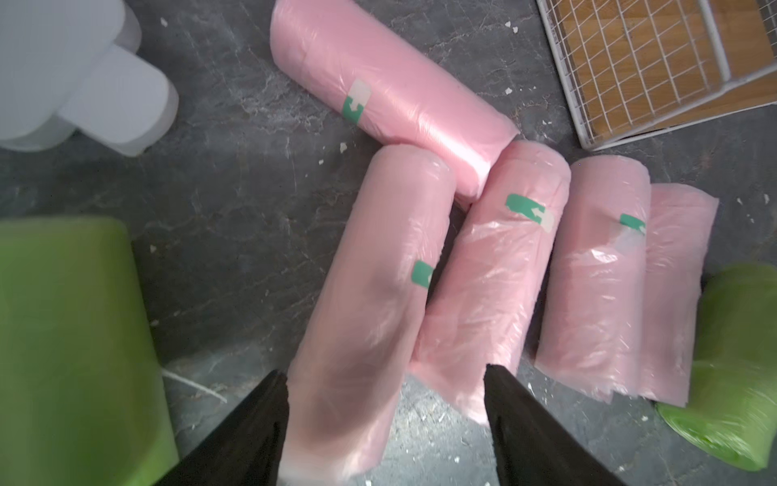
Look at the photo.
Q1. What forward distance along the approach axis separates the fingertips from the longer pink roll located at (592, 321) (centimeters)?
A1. 5.5 cm

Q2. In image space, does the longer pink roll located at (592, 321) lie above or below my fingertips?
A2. Above

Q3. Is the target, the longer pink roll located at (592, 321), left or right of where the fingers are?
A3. Right

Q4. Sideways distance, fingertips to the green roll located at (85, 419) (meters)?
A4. 0.104 m to the left

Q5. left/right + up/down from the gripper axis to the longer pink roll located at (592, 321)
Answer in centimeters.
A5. 11.7 cm to the right, 2.4 cm down

